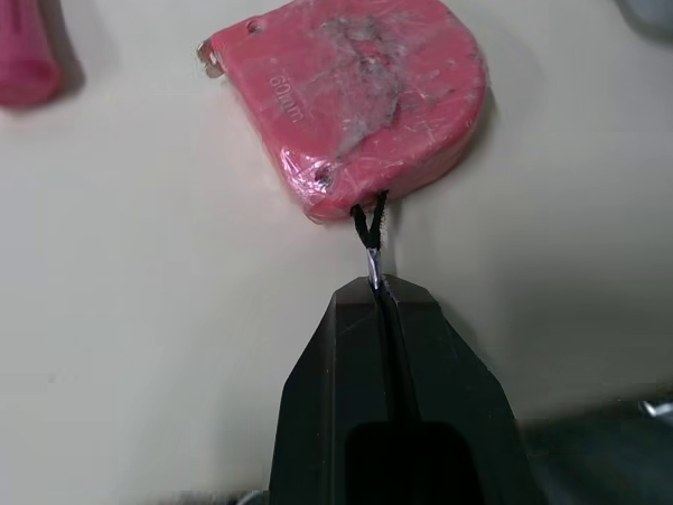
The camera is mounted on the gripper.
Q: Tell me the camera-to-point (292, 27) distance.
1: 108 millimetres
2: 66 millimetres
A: 1
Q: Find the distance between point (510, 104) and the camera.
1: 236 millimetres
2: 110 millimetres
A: 2
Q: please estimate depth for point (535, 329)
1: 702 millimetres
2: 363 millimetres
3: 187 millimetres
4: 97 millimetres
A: 4
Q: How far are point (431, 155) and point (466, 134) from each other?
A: 10 millimetres.
